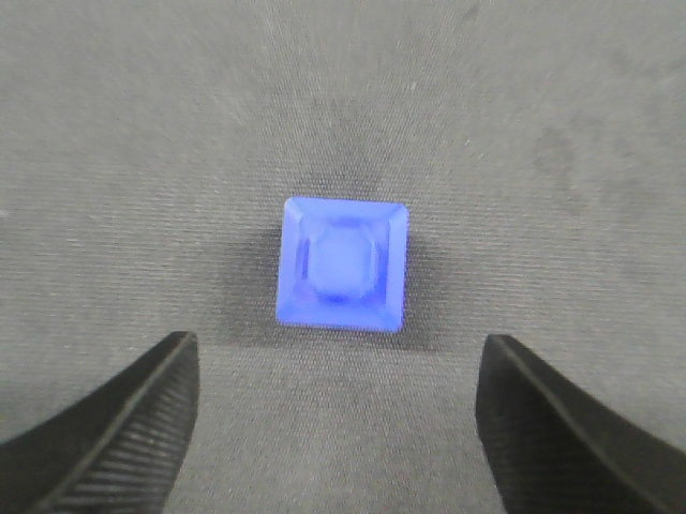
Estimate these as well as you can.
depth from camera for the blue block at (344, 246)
17.8 centimeters
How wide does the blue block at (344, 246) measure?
4.7 centimeters
